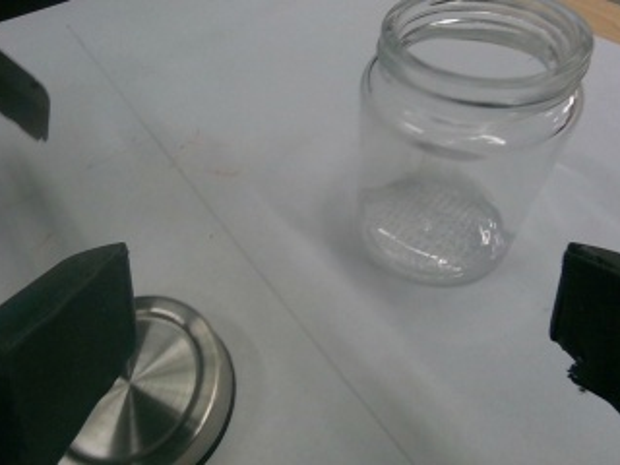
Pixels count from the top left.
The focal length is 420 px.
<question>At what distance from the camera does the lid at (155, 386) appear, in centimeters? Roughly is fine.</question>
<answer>The camera is 15 centimeters from the lid at (155, 386).</answer>
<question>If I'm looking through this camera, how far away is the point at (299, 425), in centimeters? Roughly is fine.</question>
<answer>Somewhere near 16 centimeters.</answer>
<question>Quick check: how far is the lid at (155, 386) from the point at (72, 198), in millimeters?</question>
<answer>Roughly 139 millimeters.</answer>
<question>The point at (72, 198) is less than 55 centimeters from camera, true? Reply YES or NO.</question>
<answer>YES</answer>
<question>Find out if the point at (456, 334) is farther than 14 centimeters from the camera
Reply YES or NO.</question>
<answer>YES</answer>
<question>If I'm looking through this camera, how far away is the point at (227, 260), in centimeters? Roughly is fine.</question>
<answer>It's 21 centimeters away.</answer>
